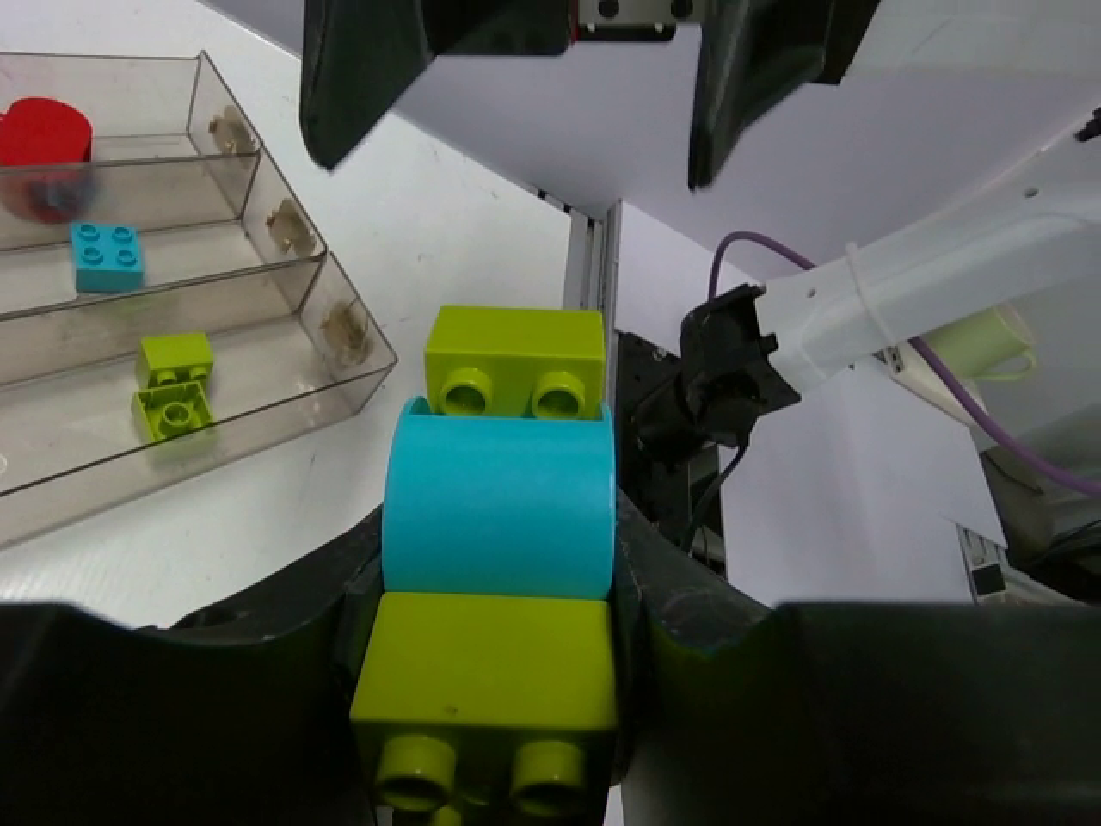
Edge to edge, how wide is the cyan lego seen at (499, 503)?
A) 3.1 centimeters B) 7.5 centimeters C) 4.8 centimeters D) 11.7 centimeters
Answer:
A)
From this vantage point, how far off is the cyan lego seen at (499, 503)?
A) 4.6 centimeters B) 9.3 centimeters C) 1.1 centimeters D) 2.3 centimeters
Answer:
B)
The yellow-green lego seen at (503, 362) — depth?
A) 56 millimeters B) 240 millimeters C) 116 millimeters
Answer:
C)
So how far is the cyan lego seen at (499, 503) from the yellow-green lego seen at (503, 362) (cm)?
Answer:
3.1 centimeters
